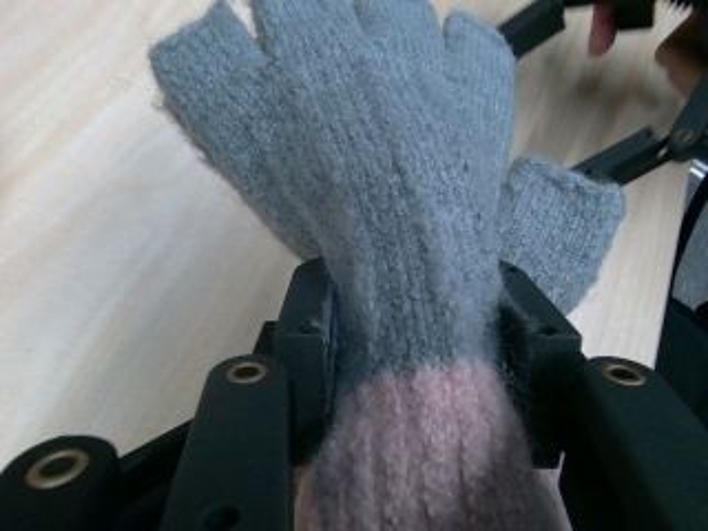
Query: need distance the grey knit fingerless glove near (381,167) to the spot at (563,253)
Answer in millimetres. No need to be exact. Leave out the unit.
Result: 65
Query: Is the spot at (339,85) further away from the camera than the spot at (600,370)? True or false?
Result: true
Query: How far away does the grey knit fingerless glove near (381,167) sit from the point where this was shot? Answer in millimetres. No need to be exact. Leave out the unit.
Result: 89
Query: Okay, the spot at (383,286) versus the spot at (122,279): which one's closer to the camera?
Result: spot at (383,286)
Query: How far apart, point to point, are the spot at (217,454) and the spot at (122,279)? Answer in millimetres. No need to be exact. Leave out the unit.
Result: 148
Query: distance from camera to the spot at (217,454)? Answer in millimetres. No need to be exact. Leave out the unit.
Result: 56
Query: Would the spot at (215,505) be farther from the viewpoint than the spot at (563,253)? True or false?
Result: false
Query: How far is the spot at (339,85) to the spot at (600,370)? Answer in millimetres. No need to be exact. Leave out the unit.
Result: 70
